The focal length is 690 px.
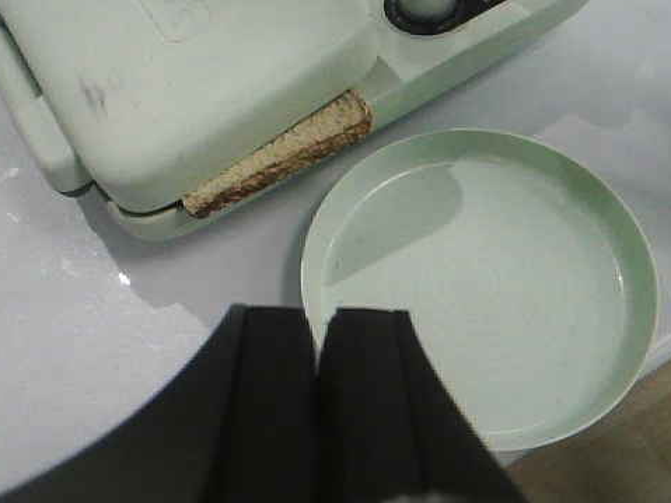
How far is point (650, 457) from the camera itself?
1.091 metres

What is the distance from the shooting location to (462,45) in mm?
388

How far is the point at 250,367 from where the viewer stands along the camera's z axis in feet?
0.323

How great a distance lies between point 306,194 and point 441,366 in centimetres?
13.3

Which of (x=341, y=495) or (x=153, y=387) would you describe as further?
(x=153, y=387)

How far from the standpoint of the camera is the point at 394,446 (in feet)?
0.270

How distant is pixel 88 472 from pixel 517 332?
1.050 feet

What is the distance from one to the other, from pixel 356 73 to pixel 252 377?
27.5 centimetres

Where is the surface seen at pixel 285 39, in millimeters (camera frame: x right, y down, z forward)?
(-25, -104, 330)

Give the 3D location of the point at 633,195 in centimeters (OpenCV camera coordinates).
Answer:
(17.4, -3.3, 40.6)

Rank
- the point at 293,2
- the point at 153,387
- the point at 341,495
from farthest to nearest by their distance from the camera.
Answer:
the point at 153,387
the point at 293,2
the point at 341,495

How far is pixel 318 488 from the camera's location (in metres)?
0.082

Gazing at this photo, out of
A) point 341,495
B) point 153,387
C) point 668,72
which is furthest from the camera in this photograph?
point 668,72

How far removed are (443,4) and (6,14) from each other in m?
0.246

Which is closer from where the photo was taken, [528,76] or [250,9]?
[250,9]

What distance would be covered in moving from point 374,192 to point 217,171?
0.107 meters

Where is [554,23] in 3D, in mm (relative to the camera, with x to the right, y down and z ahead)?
(135, -141, 420)

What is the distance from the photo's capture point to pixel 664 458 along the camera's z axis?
3.573 ft

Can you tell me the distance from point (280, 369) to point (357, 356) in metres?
0.011

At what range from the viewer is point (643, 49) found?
0.453 metres

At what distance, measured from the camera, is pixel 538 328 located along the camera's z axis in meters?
0.368

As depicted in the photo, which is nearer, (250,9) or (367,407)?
(367,407)

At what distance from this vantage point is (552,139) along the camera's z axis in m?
0.427
